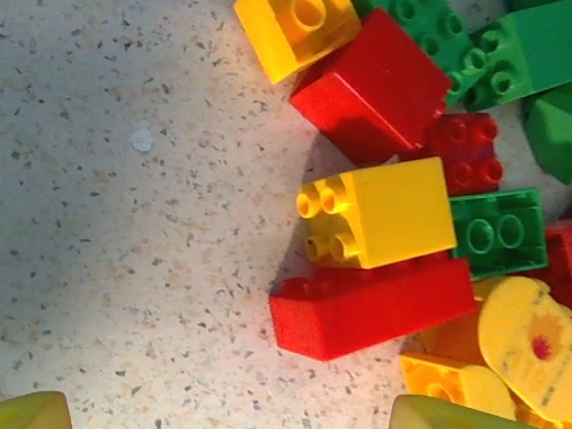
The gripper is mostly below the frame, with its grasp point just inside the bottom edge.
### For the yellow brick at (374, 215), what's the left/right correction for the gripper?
0.046 meters right

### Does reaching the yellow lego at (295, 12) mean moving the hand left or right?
Right

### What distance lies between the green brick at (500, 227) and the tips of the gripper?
0.157 meters

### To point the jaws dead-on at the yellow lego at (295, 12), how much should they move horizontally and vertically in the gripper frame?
0.021 meters right; 0.061 meters up

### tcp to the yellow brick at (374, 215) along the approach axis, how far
0.081 meters

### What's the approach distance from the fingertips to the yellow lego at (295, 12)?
0.119 meters

